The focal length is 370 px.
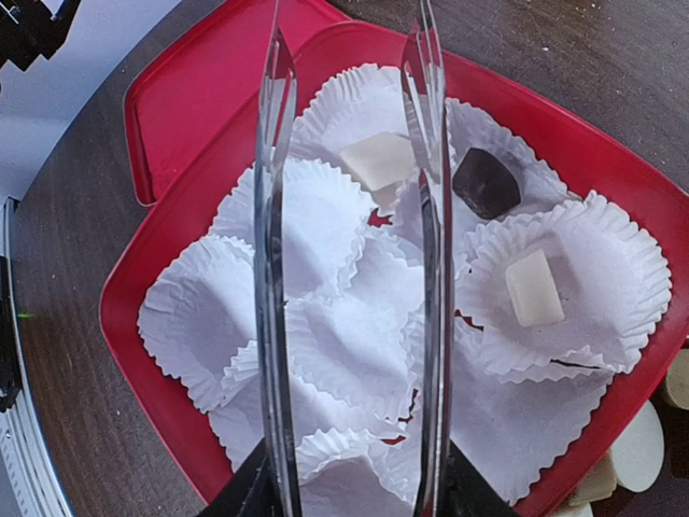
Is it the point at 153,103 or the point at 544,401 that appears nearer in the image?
the point at 544,401

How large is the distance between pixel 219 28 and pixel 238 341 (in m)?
0.28

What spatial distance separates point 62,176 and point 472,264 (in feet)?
1.38

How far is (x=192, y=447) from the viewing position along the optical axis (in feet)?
0.40

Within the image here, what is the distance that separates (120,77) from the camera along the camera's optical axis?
0.33m

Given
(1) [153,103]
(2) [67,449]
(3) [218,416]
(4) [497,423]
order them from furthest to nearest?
1. (1) [153,103]
2. (2) [67,449]
3. (3) [218,416]
4. (4) [497,423]

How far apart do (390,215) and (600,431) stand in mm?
113

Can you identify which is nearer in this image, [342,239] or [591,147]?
[591,147]

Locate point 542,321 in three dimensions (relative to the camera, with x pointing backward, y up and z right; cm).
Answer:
(-11.4, -2.3, 6.7)

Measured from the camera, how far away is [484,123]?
0.14 m

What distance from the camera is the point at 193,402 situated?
148mm

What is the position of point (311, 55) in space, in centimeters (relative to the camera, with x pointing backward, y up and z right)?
(-15.1, 9.2, -1.8)

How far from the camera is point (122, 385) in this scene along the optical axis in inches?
7.95

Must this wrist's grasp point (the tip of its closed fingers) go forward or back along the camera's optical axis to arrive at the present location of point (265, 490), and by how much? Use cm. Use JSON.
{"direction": "back", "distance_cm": 2.4}

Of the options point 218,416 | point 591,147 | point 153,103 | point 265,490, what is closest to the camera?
point 265,490

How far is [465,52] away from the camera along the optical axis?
18.5cm

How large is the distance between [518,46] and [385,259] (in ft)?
0.50

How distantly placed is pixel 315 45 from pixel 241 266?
0.11 meters

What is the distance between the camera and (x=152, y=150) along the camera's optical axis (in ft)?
0.82

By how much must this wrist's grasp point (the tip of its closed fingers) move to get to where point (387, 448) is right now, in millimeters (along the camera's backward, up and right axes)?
(-29, -16, 12)

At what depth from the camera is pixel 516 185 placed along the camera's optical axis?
126 mm

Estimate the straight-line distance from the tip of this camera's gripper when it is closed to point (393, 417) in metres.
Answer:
0.04

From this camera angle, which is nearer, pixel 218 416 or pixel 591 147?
pixel 591 147

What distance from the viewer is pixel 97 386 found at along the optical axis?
211 millimetres

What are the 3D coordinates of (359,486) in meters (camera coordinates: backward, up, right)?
(-0.137, -0.100, 0.004)

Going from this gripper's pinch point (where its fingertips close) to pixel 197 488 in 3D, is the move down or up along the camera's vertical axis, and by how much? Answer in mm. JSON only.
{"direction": "down", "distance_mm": 27}

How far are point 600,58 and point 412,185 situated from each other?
146 millimetres
